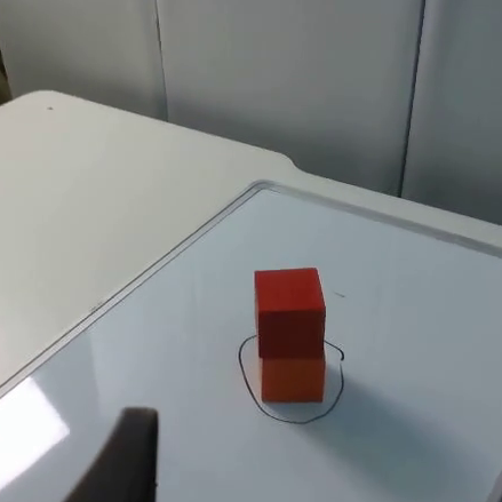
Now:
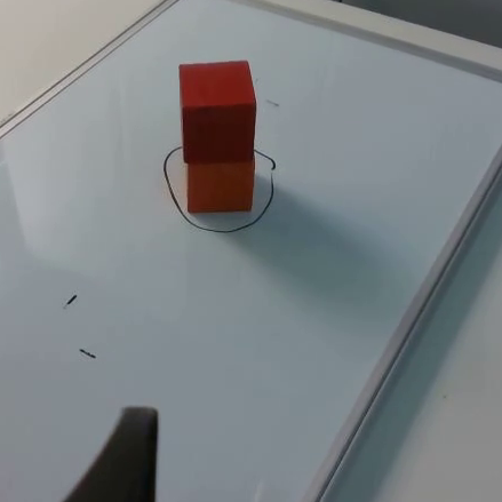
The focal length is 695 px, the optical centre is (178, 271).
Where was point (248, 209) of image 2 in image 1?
[320, 401]
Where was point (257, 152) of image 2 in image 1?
[327, 343]
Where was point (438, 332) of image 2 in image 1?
out of view
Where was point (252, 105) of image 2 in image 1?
[321, 310]
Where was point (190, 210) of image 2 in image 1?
[264, 400]
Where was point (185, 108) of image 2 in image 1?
[261, 311]
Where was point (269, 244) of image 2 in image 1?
[340, 436]
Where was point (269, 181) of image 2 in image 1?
[338, 372]
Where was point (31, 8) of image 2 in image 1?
[120, 205]
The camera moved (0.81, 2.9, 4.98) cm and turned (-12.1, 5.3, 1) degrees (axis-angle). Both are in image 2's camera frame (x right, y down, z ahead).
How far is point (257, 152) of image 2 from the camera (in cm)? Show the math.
Match in image 1: (327, 343)
Lens distortion: small
Without the rotation = (327, 343) rotated by (12.1, -5.3, -1) degrees = (261, 194)
Shift in y = 194 - 152 = 42 px
Pixels from centre = 194 - 271 = -77 px
Depth = (focal length * move down - pixels from centre * move ahead) / shift = (695 * 2.9 - (-77) * 4.98) / 42 = (2015.5 - (-383.46)) / 42 = 2398.96 / 42 = 57.1 cm
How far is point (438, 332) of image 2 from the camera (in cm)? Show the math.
Match in image 1: out of view, so can't triangulate
Depth by eye ~ 46.3 cm
